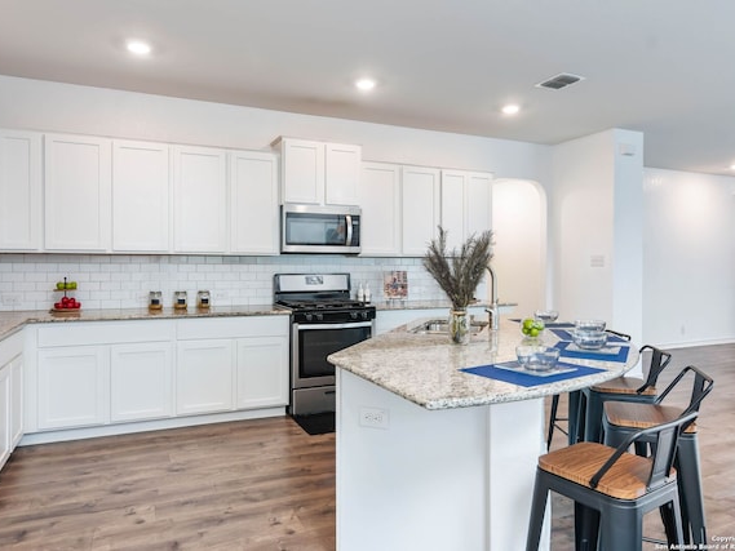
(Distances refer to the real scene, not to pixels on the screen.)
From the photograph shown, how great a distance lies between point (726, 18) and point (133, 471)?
447 centimetres

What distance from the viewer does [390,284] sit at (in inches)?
208

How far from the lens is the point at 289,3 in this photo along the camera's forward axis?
2869mm

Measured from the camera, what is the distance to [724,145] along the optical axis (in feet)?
20.7

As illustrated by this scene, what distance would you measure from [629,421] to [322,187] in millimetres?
3158

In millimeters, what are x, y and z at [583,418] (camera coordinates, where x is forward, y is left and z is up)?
(2901, -1195, -795)

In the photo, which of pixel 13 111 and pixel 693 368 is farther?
pixel 13 111

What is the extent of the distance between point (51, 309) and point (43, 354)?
631 millimetres

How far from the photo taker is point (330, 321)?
14.3 feet

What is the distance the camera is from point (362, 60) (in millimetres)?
3657

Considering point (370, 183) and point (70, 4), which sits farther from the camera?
point (370, 183)

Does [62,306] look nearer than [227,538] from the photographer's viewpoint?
No

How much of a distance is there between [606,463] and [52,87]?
4.58m

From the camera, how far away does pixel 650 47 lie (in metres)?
3.48

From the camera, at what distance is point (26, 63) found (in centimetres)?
368

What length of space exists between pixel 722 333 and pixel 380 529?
338 inches

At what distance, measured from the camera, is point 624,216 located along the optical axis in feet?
18.6

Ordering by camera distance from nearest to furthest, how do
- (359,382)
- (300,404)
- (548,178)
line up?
(359,382) → (300,404) → (548,178)

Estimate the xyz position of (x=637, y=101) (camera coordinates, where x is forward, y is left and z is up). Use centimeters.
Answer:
(464, -238, 154)

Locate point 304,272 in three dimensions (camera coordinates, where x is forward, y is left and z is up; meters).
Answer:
(4.93, 0.61, 0.02)

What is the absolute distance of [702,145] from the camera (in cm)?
631

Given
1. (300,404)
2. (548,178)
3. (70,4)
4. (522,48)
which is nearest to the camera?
(70,4)

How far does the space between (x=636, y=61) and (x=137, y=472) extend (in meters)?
4.34
